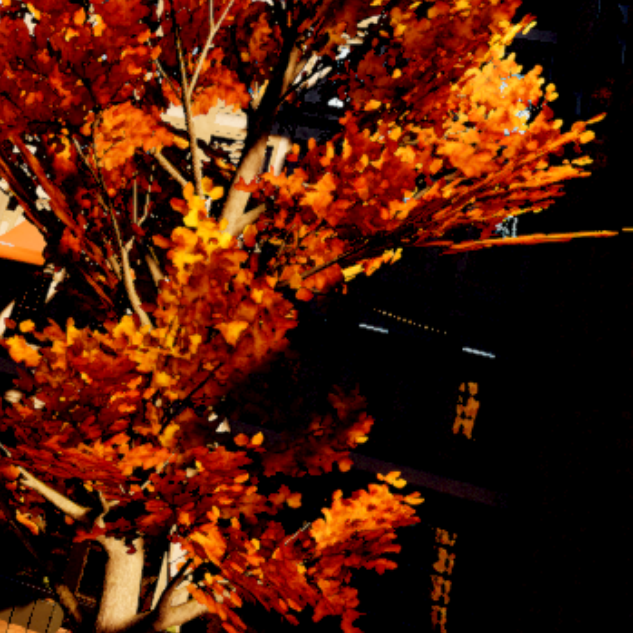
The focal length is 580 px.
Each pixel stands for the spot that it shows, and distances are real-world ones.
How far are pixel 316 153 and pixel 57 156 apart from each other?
1.82 metres

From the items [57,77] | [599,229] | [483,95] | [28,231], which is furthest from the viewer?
[28,231]

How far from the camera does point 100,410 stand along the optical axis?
10.2 ft

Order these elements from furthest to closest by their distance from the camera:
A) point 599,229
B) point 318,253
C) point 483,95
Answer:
point 599,229 > point 483,95 > point 318,253

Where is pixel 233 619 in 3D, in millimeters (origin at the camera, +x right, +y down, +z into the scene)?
(-521, 1735, 3533)

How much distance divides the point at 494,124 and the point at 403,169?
3.57 ft

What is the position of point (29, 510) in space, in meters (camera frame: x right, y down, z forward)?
(-2.15, 1.44, 4.19)

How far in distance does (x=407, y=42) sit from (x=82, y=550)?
9.19m

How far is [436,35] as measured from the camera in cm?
443

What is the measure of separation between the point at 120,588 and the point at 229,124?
9083 mm

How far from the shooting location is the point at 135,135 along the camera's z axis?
3540 mm

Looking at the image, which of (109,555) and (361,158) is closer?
(361,158)

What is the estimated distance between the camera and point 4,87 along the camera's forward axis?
3850mm

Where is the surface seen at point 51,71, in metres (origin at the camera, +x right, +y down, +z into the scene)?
(-1.45, -1.34, 2.85)

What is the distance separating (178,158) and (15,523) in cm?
360

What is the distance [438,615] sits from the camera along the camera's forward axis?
9.96 m

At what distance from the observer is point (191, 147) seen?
4275mm

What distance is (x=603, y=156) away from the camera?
8950 mm

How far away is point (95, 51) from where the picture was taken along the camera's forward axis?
9.57ft

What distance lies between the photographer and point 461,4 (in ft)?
14.2

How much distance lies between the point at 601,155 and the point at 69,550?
10.4 meters

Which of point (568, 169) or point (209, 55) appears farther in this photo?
point (568, 169)
